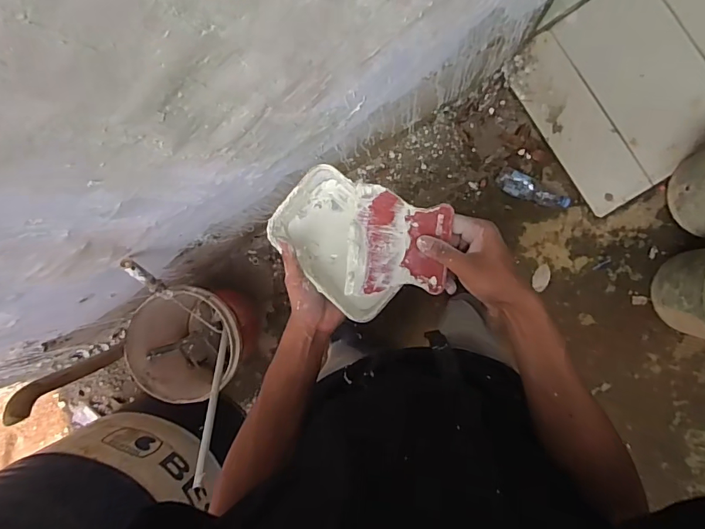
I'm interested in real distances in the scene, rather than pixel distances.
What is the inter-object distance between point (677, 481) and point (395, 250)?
5.495 ft

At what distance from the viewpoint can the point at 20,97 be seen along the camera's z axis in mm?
498

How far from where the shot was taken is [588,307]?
1566 millimetres

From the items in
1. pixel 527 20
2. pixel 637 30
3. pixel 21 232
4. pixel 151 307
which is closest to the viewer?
pixel 21 232

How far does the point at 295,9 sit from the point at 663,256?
1459 mm

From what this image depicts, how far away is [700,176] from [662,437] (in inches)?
34.33

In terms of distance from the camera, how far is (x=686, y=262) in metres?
1.470

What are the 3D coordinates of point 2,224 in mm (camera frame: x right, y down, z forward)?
(-531, -61, 700)

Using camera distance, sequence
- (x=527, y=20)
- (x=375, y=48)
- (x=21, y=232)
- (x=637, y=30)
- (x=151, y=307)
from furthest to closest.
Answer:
(x=637, y=30) → (x=151, y=307) → (x=527, y=20) → (x=375, y=48) → (x=21, y=232)

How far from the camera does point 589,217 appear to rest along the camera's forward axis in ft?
5.081

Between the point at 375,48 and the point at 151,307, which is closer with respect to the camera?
the point at 375,48

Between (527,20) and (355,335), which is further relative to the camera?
(355,335)

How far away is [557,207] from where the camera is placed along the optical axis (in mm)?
1544

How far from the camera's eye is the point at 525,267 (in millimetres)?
1575

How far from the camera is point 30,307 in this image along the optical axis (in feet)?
3.467

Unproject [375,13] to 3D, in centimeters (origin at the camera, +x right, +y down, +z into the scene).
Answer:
(3.8, -41.8, 76.9)

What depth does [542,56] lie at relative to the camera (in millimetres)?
1544

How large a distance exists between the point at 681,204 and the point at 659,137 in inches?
9.26

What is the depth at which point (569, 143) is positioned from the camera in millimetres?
1547

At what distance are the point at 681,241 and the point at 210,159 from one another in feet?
4.872

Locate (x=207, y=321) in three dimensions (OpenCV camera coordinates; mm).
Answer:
(-473, 186, 1502)

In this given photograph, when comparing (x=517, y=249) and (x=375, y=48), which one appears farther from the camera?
(x=517, y=249)

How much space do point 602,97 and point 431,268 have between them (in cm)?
138.7
